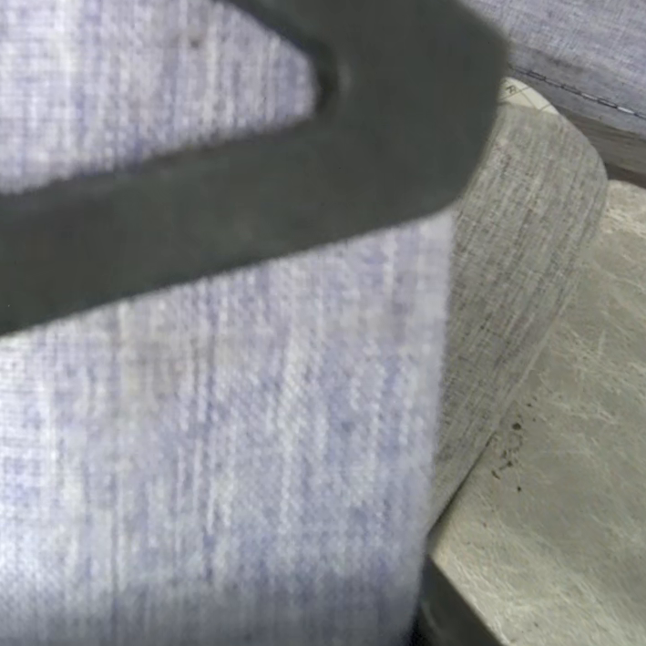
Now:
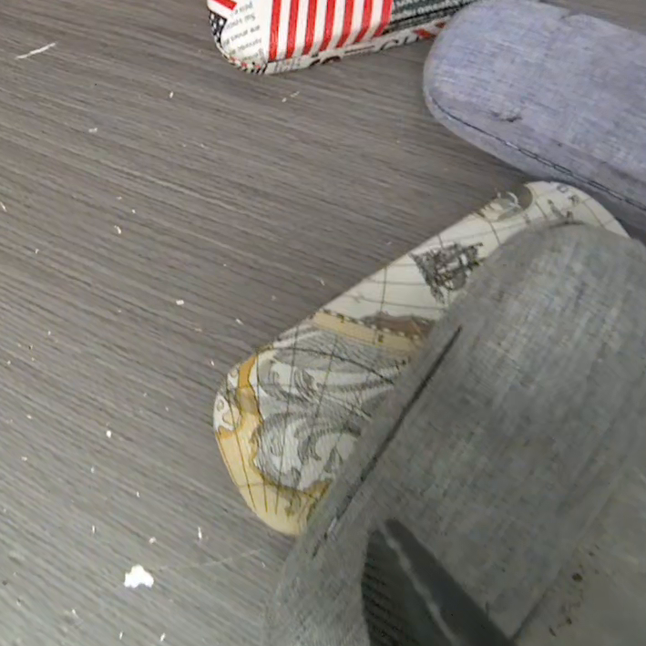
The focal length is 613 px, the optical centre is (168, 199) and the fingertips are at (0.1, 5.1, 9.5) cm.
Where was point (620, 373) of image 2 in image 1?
[545, 236]
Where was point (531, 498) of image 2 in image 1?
[469, 356]
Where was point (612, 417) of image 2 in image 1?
[540, 277]
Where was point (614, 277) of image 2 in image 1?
[537, 148]
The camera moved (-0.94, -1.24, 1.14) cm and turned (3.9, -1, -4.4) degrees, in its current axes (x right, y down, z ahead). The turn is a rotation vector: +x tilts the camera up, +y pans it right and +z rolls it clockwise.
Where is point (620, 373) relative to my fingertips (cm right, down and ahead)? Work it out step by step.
Same point in image 1: (545, 236)
Lens distortion: small, but non-square pixels can throw off triangulation
Depth by eye: about 16.1 cm
Right of the camera: about 12.0 cm
Down from the camera: about 4.3 cm
Offset = (right, down, depth) - fingertips = (12.0, 4.3, 16.1) - (0.1, 5.1, 9.5) = (11.9, -0.8, 6.6) cm
Is that point where the fingertips would close? no
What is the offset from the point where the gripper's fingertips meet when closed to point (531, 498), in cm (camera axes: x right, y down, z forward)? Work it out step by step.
Same point in image 1: (469, 356)
Lens distortion: small, but non-square pixels can throw off triangulation
Depth by eye: about 15.7 cm
Right of the camera: about 9.4 cm
Down from the camera: about 7.2 cm
Offset = (right, down, depth) - fingertips = (9.4, 7.2, 15.7) - (0.1, 5.1, 9.5) = (9.3, 2.1, 6.2) cm
Is that point where the fingertips would close? no
